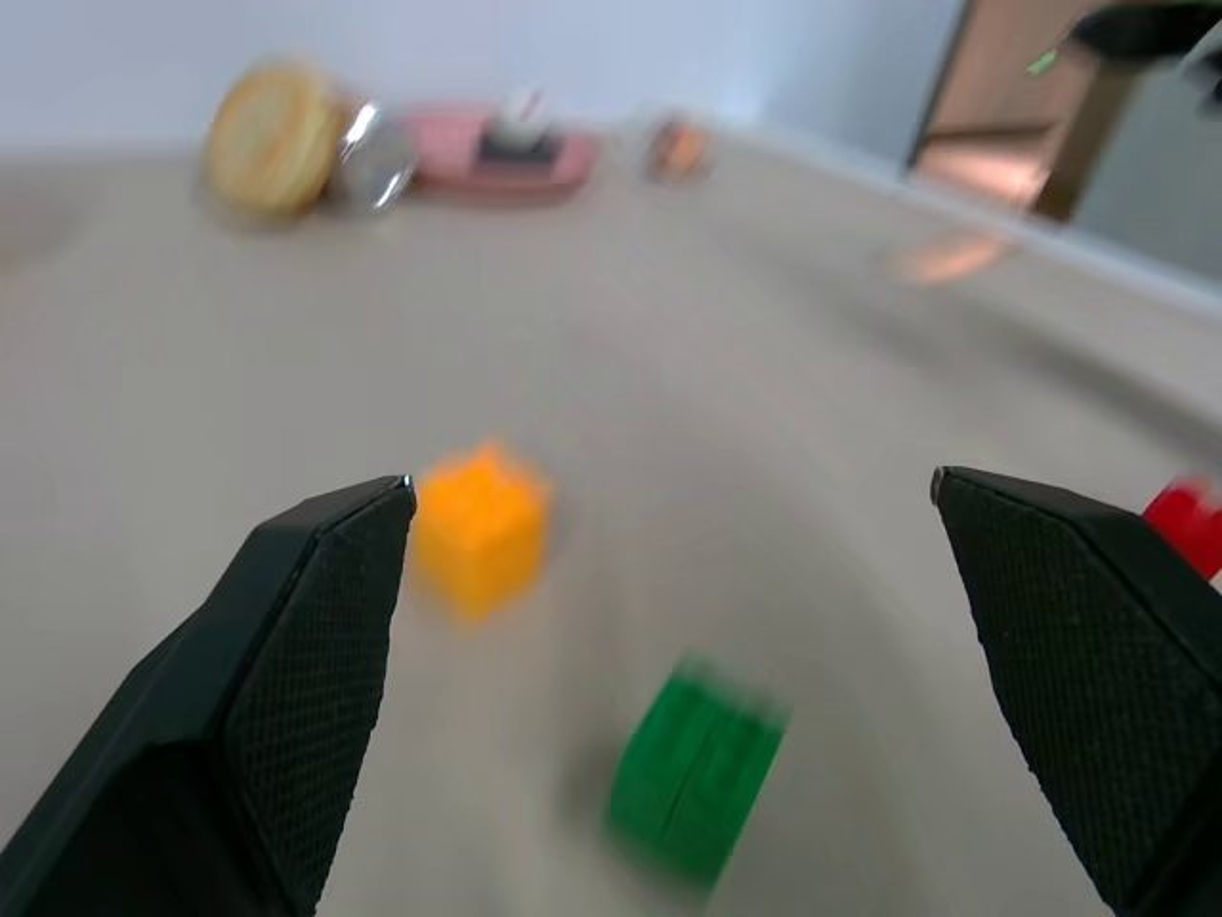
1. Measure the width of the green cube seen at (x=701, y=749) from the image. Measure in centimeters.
Somewhere near 2.9 centimeters.
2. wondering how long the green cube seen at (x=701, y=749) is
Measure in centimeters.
I'd say 4.4 centimeters.
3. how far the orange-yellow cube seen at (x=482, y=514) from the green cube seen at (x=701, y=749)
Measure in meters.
I'd say 0.097 meters.
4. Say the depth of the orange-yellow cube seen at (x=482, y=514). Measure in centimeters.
22.7 centimeters, roughly.
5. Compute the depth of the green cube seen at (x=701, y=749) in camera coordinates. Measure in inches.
Somewhere near 6.6 inches.
